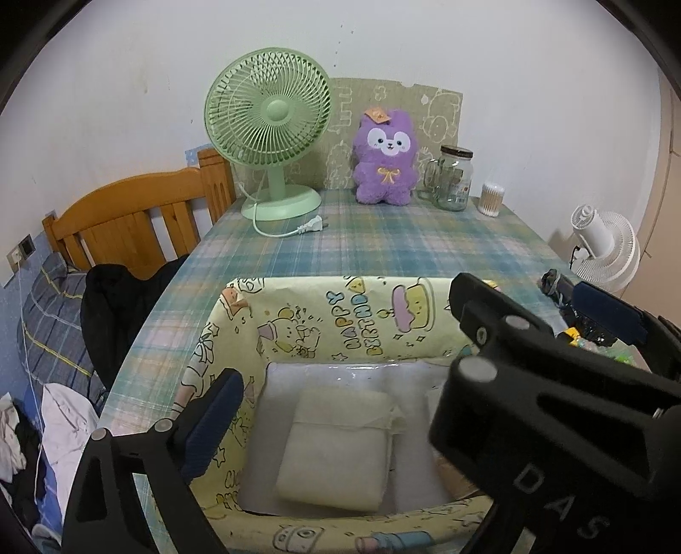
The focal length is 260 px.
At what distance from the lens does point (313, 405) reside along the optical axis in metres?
0.17

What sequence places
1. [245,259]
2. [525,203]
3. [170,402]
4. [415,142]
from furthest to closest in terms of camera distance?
[525,203] > [415,142] > [245,259] > [170,402]

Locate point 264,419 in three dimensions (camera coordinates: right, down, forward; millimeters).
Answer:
(-62, 95, 184)

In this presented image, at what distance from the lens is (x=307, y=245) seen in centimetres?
39.9

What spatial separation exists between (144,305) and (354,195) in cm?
63.7

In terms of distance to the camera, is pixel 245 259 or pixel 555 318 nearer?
pixel 555 318

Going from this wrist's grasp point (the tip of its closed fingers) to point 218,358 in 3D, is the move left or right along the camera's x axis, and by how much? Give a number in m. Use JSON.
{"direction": "left", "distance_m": 0.074}

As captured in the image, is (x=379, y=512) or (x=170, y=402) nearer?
(x=379, y=512)

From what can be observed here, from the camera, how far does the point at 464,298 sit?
9.2 centimetres

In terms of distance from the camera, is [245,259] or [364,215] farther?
[364,215]

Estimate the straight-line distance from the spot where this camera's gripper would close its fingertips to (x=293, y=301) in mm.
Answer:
66

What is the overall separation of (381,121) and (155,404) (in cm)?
60.4

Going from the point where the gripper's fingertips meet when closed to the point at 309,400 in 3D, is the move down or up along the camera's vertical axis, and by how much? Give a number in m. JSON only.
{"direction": "down", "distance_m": 0.037}

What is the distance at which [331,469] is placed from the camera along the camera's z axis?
13.7 centimetres

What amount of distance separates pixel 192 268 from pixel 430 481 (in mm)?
405

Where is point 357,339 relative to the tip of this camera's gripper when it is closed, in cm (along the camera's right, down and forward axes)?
(1.1, -0.4, 6.7)

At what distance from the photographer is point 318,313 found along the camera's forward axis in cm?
18.2

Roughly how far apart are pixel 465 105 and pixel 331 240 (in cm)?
48.5

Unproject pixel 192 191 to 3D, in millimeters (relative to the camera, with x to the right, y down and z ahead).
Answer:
(-385, -273, 546)

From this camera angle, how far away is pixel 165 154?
0.49 meters

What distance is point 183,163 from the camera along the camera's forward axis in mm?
517

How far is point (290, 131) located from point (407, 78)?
0.33 meters

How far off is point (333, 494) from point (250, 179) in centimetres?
65.1

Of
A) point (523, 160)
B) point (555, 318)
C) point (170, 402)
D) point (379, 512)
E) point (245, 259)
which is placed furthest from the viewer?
point (523, 160)

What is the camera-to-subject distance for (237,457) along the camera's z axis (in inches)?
5.52

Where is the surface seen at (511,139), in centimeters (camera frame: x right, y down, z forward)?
(44.5, -42.0, 49.3)

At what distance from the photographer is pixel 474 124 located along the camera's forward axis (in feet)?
1.58
